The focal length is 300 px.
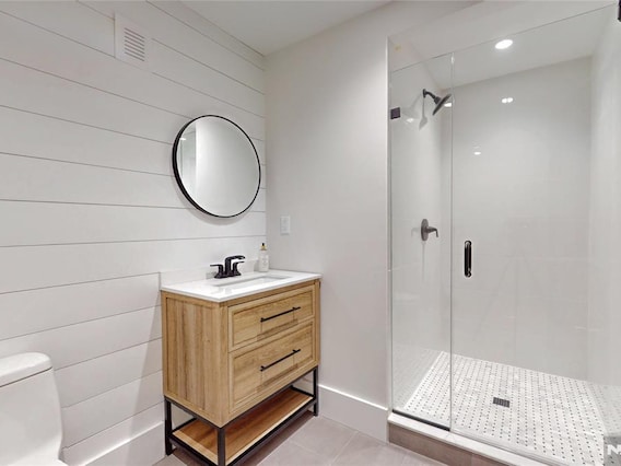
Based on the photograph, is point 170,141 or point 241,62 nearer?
point 170,141

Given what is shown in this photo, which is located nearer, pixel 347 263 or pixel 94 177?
pixel 94 177

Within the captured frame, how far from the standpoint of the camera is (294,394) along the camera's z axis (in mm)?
1992

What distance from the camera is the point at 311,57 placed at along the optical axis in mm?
2009

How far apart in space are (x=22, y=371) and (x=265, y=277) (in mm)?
1191

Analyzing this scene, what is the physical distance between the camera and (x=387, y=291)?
1.72 meters

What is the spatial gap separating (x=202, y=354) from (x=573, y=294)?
2402 millimetres

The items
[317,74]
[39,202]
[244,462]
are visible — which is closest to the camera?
[39,202]

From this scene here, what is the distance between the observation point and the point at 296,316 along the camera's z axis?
1800 mm

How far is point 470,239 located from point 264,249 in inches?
62.9

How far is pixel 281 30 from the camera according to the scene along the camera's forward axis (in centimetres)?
194

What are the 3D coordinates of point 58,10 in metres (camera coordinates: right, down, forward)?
(-1.06, -0.94, 1.30)

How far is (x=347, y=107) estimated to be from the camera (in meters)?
1.85

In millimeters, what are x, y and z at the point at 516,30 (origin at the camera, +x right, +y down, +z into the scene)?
(1191, -1168, 1644)

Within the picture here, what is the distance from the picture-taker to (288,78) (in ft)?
7.01

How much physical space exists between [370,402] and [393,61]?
2.05 m

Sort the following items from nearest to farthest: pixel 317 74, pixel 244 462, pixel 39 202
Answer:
pixel 39 202
pixel 244 462
pixel 317 74

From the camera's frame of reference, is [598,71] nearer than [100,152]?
No

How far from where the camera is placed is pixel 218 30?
1929mm

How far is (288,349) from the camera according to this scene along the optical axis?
1741mm

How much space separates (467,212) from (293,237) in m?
1.38

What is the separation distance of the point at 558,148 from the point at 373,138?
54.8 inches

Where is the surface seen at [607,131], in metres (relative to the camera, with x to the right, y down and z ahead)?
(1.66, -0.57, 1.57)
